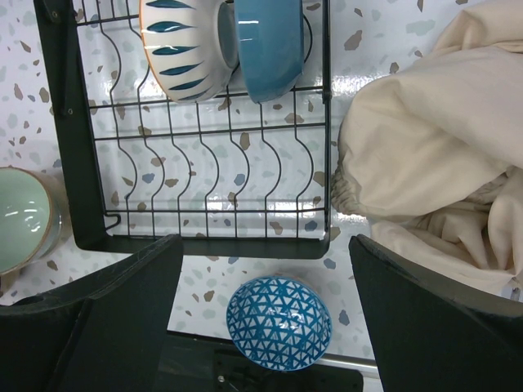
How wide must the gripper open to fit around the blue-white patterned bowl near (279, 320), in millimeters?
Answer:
Maybe 117 mm.
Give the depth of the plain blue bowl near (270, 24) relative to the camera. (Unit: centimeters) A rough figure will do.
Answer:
Around 23 cm.
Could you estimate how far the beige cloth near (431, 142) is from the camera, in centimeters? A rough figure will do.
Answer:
About 27 cm.
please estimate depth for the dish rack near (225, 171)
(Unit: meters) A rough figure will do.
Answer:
Roughly 0.38 m from the viewpoint.
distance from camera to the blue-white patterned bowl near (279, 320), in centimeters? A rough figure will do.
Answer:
40 cm.
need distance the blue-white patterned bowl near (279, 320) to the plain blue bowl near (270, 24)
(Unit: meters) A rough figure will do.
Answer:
0.33 m
